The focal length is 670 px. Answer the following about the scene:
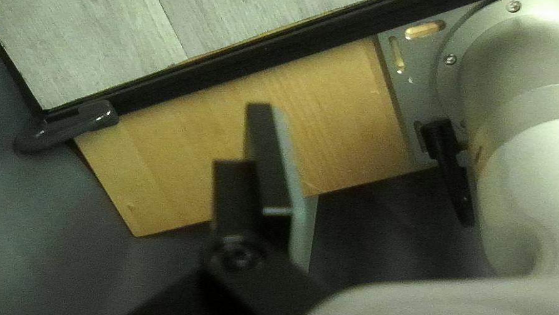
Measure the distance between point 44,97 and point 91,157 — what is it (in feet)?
0.241

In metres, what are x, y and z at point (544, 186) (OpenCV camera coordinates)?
(0.120, 0.013, 0.324)

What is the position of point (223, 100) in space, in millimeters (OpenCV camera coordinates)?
(-49, -49, 577)

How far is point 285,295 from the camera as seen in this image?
100mm

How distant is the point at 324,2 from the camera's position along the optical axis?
1.691 feet

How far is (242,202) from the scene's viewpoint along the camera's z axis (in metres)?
0.124

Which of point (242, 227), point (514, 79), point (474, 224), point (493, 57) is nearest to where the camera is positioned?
point (242, 227)

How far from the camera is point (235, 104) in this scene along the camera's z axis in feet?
1.895

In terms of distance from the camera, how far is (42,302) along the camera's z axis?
0.552 meters

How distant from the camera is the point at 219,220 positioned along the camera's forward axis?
12.0cm

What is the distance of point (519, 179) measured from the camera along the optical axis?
345 millimetres

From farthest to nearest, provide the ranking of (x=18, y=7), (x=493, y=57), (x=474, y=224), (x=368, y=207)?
(x=368, y=207) → (x=474, y=224) → (x=18, y=7) → (x=493, y=57)

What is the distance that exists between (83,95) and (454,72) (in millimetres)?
315

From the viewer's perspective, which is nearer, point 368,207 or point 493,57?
point 493,57

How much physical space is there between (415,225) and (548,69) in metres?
0.272

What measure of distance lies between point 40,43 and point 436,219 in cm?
38.7

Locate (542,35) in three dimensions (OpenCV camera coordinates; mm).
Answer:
(161, -76, 437)

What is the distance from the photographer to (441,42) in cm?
52.0

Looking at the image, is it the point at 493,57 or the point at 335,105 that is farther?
the point at 335,105

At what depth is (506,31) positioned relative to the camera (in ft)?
1.519

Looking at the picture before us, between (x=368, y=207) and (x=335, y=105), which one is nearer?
(x=335, y=105)

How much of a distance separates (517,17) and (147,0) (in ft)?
0.897

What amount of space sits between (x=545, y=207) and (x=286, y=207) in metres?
0.233
